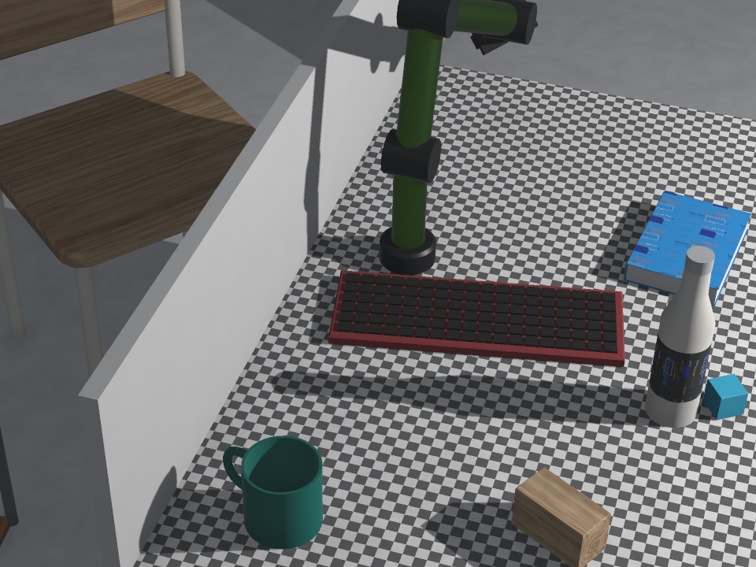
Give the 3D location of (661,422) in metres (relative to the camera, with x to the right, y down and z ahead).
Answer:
(0.327, 0.160, 1.765)

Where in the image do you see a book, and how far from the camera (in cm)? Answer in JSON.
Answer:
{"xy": [682, 232], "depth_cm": 200.6}

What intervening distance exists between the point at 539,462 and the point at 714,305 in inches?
14.53

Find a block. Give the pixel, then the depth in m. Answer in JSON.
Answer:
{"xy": [561, 518], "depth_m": 1.578}

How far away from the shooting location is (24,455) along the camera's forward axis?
106.22 inches

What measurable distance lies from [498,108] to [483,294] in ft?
1.503

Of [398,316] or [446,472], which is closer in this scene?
[446,472]

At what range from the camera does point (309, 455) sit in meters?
1.624

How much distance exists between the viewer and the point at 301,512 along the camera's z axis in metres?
1.585

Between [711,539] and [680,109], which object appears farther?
[680,109]

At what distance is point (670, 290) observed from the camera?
195.1cm

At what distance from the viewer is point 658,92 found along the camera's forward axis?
3.660 metres

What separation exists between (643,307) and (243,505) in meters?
0.606

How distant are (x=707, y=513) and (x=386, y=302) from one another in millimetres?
481

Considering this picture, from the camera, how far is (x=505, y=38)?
2.013 meters

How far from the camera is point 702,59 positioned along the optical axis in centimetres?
378.1

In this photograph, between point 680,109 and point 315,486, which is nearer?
point 315,486

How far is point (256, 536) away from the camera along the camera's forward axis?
161.5 centimetres

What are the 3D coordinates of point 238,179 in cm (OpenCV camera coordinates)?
(-15.3, -11.5, 167.9)
